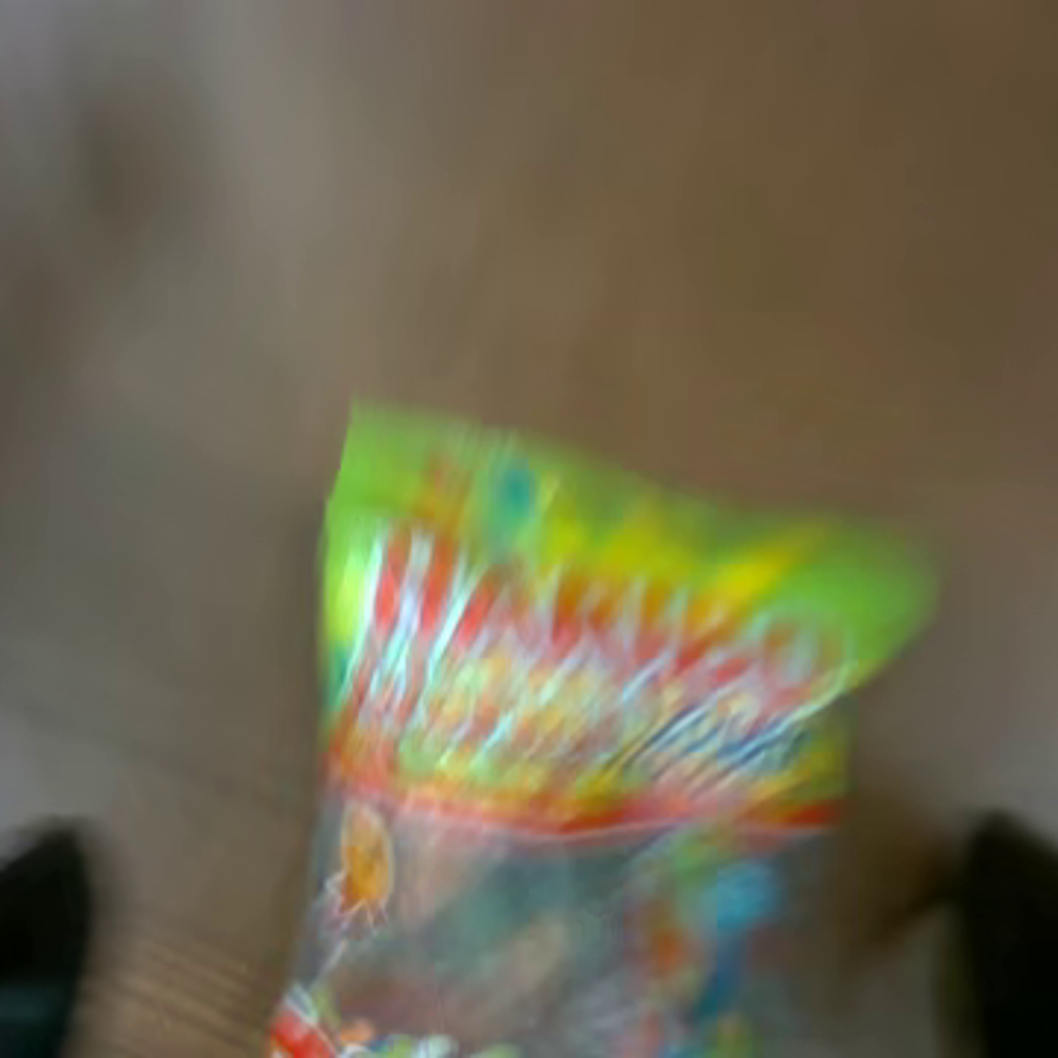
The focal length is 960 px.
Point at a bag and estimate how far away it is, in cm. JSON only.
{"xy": [598, 636], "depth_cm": 22.2}
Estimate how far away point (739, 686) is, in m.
0.23
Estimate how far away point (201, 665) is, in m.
0.24
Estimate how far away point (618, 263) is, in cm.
24.0
